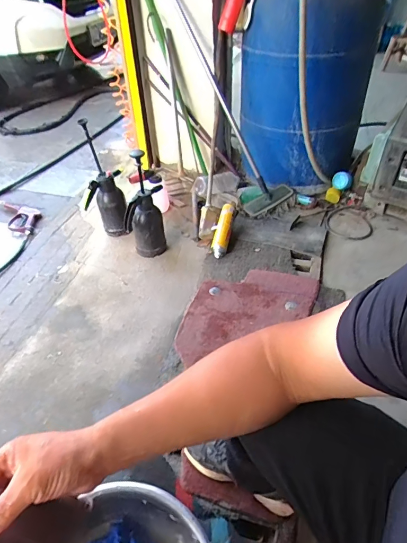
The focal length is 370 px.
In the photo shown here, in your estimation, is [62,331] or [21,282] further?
[21,282]

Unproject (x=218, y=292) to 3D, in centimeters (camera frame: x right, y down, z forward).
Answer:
(5.4, 7.7, 138.1)

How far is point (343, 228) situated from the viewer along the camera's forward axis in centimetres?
158.0

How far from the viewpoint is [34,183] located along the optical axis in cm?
232.3

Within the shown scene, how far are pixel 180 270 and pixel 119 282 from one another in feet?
0.821

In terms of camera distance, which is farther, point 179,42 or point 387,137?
point 179,42

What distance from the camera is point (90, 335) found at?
1.267m

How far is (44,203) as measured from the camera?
6.927 feet

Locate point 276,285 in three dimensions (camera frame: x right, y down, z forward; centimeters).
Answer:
(26.9, 4.9, 136.8)

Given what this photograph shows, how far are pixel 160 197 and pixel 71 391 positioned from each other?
100.3 centimetres

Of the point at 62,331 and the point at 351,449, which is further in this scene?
the point at 62,331

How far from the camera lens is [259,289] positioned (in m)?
1.366

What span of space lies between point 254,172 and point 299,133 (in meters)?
0.272

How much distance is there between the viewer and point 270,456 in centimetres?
49.6

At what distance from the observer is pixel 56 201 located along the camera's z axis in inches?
82.91

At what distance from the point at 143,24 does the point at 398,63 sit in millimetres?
1536

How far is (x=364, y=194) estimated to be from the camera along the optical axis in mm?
1545

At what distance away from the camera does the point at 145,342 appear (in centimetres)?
123.5

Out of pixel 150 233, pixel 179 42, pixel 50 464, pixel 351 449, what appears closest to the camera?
pixel 50 464

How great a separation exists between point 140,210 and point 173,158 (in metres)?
0.738

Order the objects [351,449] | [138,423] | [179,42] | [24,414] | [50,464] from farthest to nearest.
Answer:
[179,42] > [24,414] > [351,449] > [138,423] > [50,464]

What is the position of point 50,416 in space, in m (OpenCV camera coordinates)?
(-0.443, 0.420, 1.083)

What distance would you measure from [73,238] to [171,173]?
2.107 feet
